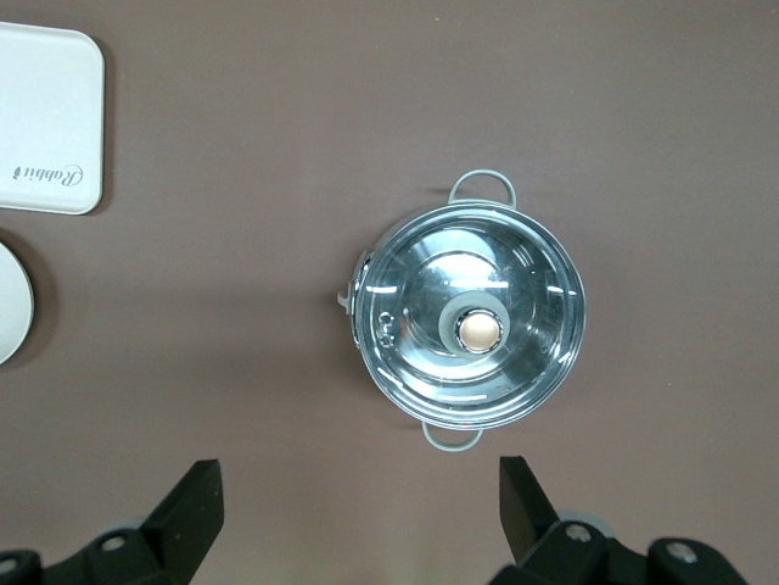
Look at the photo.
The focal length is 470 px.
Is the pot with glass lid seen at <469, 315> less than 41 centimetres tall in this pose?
yes
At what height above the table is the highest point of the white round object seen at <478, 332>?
Its top is 18.0 centimetres up.
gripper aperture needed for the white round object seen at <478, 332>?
4.0 centimetres or so.
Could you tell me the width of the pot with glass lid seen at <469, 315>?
About 23.6 centimetres.
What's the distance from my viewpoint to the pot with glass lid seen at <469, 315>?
That's 44.4 centimetres.
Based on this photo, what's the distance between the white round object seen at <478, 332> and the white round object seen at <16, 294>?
Estimated: 59.7 centimetres.
